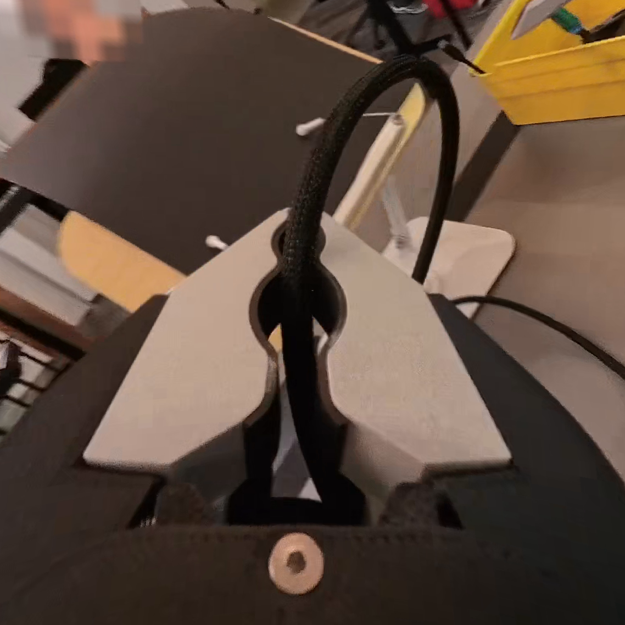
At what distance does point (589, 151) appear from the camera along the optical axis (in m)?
0.458

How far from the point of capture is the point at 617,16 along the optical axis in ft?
1.424

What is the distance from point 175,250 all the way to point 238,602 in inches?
14.20

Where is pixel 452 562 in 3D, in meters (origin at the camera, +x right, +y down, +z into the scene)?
(0.015, 0.027, 0.054)

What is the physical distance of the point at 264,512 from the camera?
0.312m

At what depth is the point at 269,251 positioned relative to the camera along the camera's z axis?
108 millimetres

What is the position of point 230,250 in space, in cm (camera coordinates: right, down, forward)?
(-2.1, -1.6, 10.8)

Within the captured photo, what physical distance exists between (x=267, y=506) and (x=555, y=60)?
0.482 m

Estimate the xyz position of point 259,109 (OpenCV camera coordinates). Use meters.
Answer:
(-0.055, -0.204, 0.415)

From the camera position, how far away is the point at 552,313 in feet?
1.314

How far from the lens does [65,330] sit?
96.47 inches

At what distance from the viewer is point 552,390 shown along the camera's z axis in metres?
0.370

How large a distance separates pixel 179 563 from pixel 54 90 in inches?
64.80

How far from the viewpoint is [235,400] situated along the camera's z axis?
0.244ft

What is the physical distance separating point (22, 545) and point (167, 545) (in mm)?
19

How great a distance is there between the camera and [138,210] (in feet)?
1.283
